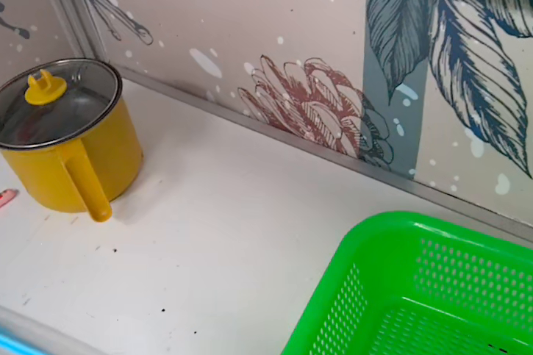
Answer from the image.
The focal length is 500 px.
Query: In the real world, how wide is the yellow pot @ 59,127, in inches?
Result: 6
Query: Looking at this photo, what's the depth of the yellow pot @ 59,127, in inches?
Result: 23
